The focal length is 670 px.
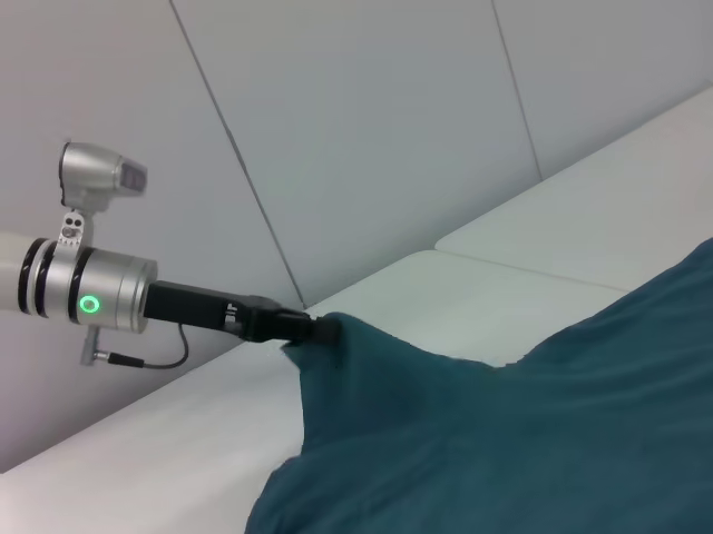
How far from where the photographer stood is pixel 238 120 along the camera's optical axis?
31.05 inches

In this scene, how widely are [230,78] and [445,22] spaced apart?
0.946ft

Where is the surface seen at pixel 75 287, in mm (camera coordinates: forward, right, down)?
(471, -199, 13)

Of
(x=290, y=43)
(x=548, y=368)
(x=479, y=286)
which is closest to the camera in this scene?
(x=548, y=368)

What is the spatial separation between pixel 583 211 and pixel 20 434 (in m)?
0.67

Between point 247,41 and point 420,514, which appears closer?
point 420,514

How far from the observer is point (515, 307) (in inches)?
24.48

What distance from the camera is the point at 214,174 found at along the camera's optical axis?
31.02 inches

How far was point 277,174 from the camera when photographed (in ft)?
2.68

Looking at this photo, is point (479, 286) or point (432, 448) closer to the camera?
point (432, 448)

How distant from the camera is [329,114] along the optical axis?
829 millimetres

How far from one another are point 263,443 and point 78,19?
1.567 feet

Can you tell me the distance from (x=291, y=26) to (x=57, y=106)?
0.27 metres

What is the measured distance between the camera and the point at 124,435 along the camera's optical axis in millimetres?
687

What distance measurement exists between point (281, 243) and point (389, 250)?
0.488ft

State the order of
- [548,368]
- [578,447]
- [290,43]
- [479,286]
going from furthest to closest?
[290,43] > [479,286] > [548,368] > [578,447]

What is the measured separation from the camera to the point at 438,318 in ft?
2.17

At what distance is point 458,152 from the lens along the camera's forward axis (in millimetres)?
909

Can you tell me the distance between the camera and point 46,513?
59.7 centimetres

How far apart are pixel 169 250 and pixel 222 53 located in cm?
23.2

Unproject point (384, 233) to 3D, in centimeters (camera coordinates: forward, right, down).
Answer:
(88.8, 2.9, -4.8)

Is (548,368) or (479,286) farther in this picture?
(479,286)

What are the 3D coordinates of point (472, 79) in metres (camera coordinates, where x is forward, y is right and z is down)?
(0.896, 0.146, -0.252)
